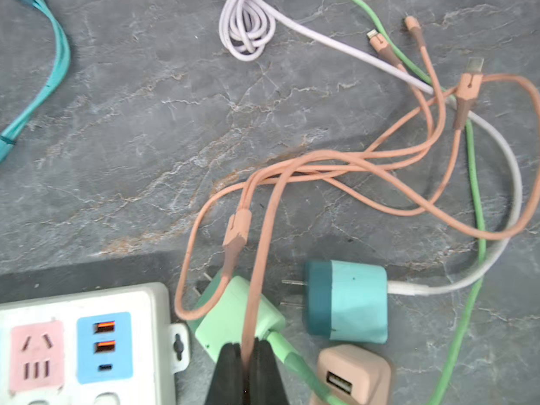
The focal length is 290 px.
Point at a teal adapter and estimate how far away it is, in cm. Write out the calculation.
Location: (349, 301)
Edges: (304, 301), (387, 302)
Apparent size = √((387 − 304)² + (302 − 301)²) = 83 px
Physical size ≈ 4.7 cm
Depth = focal length × physical size ÷ apparent size = 290 × 4.7 ÷ 83 = 16.4 cm
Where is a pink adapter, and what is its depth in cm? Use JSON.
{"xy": [355, 386], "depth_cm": 13.2}
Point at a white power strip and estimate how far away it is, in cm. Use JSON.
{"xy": [153, 404], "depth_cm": 16.0}
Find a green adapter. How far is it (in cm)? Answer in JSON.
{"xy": [228, 314], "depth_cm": 16.6}
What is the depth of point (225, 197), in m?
0.210
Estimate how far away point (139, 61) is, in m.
0.239
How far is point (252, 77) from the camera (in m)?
0.227
